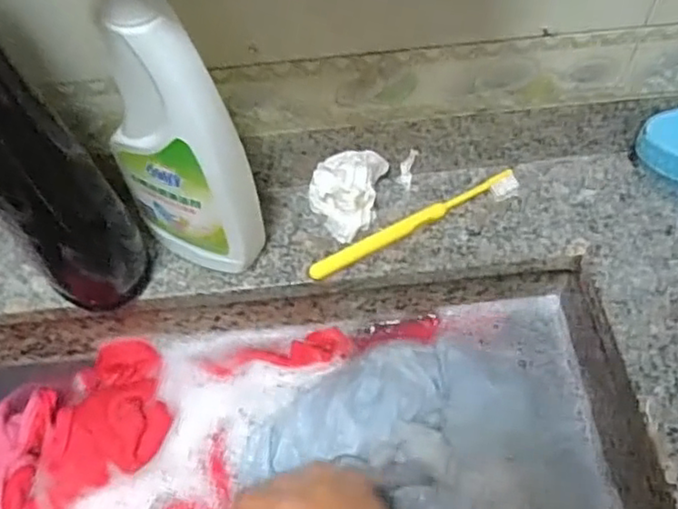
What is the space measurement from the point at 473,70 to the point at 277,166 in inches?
6.44

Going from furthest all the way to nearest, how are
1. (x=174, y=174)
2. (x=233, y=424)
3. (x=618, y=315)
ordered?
(x=233, y=424)
(x=618, y=315)
(x=174, y=174)

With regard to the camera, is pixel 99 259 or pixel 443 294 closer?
pixel 99 259

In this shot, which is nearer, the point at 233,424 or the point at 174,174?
the point at 174,174

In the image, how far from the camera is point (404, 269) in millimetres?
478

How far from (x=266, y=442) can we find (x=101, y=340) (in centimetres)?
16.0

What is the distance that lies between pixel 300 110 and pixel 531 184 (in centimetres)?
19.2

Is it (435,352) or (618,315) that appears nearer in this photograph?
(618,315)

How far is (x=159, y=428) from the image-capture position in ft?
1.617

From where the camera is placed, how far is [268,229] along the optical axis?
0.499 m

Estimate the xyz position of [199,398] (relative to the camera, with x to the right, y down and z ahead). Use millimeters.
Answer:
(-110, 113, 515)

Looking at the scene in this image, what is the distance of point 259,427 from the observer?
507 millimetres

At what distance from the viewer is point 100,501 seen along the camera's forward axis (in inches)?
18.89

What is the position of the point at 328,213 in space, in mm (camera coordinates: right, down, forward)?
(-8, -32, 500)

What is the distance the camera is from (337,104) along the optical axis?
0.459m

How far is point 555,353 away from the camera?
528mm

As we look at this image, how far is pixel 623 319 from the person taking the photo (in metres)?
0.448

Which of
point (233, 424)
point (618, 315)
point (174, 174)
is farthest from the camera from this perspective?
point (233, 424)

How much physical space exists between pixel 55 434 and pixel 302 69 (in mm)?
325

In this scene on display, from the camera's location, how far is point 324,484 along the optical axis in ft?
1.377

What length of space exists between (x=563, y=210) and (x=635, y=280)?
7.4 cm

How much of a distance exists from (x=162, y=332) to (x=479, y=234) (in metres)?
0.264

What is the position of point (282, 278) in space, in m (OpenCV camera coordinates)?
(-0.041, 0.018, 0.476)
